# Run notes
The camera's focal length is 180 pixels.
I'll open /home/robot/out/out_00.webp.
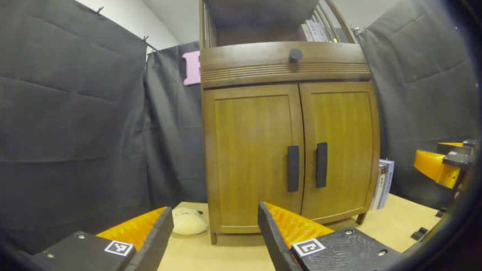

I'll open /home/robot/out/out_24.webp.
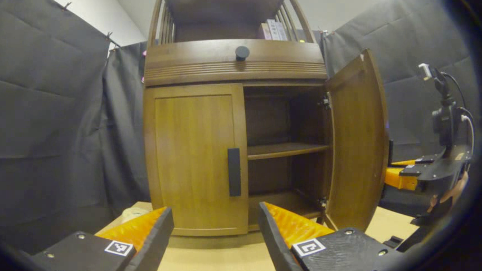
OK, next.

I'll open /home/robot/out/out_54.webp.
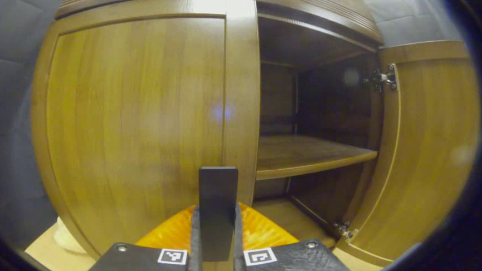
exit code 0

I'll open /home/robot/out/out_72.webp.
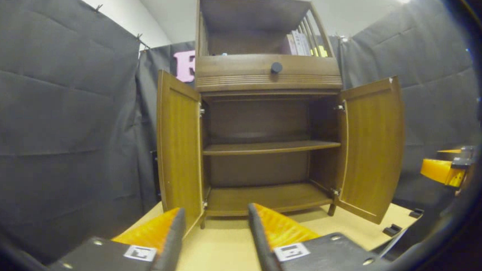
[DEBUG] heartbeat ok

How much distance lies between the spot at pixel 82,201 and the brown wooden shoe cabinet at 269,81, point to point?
Straight line: 1291 mm.
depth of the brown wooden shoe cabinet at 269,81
Looks like 653 mm.
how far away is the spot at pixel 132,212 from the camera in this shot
Around 1132 mm.
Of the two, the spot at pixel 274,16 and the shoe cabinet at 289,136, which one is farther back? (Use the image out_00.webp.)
The spot at pixel 274,16, I'd say.
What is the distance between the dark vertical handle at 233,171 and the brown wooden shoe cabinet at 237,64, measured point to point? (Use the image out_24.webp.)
Looks like 342 mm.
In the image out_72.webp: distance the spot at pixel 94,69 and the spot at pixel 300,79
About 1395 mm.
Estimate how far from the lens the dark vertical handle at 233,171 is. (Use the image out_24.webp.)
457 mm from the camera.
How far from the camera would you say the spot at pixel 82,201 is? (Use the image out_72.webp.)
707 mm or so.
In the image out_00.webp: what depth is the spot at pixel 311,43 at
Close to 441 mm.
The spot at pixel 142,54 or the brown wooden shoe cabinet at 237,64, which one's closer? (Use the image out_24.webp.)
The brown wooden shoe cabinet at 237,64 is closer.
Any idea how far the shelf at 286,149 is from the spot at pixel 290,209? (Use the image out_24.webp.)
approx 312 mm
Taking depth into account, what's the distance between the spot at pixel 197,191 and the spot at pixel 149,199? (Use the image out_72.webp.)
Straight line: 1019 mm.
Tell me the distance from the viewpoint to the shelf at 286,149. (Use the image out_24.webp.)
Somewhere near 567 mm.
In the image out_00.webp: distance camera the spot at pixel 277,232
Depth: 103 mm.
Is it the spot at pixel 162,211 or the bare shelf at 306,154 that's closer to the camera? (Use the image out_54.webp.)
Looks like the spot at pixel 162,211.
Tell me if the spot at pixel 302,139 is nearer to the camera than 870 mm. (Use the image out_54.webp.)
Yep.
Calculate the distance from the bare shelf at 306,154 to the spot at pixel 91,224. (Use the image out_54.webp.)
Straight line: 379 mm.
